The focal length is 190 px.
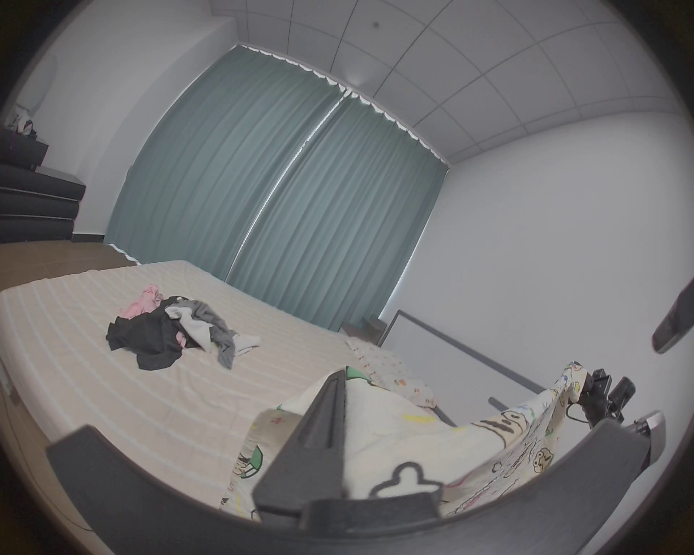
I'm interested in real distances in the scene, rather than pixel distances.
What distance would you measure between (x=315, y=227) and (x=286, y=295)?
730mm

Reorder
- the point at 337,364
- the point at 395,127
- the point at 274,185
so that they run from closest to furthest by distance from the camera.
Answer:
the point at 337,364 < the point at 274,185 < the point at 395,127

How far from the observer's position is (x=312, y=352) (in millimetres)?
1062

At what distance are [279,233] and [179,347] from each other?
138.9 cm

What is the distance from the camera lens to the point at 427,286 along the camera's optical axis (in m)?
1.638

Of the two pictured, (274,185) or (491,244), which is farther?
(274,185)

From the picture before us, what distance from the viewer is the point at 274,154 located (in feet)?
5.131

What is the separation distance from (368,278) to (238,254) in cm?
135.4

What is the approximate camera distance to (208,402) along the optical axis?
38.6 centimetres

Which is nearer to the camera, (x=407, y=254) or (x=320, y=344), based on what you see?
(x=320, y=344)

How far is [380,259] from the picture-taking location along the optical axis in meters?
2.047

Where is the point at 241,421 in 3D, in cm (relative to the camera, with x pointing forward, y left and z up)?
(39.4, 28.8, -39.8)

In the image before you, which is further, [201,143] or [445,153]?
[445,153]

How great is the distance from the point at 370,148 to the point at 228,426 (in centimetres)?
241.2

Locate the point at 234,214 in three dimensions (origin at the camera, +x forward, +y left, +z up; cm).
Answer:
(155.1, 104.9, 59.3)

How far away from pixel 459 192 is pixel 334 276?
167.6 cm

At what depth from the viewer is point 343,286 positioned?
1.974 m

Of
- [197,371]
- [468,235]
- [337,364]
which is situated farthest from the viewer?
[468,235]

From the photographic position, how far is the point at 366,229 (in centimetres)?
194.8

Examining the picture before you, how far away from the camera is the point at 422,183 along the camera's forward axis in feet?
6.762

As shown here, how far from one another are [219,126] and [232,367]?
2.198 metres

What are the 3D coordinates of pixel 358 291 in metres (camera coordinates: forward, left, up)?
(2.032, -0.137, -0.155)

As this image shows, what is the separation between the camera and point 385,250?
2047 mm
